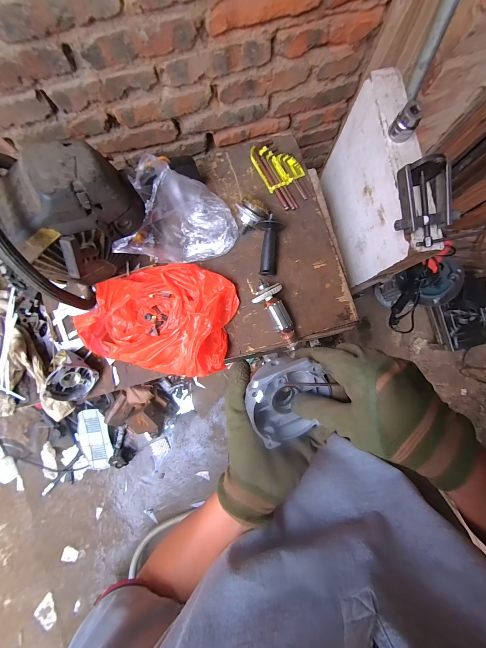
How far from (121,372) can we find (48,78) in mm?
610

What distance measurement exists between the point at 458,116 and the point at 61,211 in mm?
896

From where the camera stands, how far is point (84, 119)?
574 mm

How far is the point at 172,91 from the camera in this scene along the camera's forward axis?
1.853ft

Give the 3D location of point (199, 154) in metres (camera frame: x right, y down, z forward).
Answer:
(-0.132, -0.518, 0.757)

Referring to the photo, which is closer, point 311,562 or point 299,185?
point 311,562

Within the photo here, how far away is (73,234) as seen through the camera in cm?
43.7

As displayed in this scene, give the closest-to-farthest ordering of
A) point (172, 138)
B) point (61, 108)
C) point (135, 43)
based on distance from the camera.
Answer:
point (135, 43) < point (61, 108) < point (172, 138)

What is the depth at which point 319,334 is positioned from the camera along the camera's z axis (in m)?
0.552

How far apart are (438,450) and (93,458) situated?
1670mm

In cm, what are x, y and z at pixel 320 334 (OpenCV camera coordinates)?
(17.4, 2.4, 55.8)

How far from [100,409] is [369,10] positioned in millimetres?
1805

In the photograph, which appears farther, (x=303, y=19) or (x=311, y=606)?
(x=303, y=19)

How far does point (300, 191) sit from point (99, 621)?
727 millimetres

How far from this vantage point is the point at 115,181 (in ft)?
1.445

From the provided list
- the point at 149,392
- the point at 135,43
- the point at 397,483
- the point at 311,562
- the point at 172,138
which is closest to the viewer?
the point at 311,562

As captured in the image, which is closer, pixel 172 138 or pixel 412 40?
pixel 412 40

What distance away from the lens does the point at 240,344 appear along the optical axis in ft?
1.798

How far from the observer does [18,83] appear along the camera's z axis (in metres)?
0.487

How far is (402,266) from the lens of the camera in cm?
47.5

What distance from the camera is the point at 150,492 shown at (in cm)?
135.8

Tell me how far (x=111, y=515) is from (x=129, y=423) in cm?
54.1

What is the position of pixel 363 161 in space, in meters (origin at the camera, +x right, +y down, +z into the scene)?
(0.253, -0.340, 0.518)
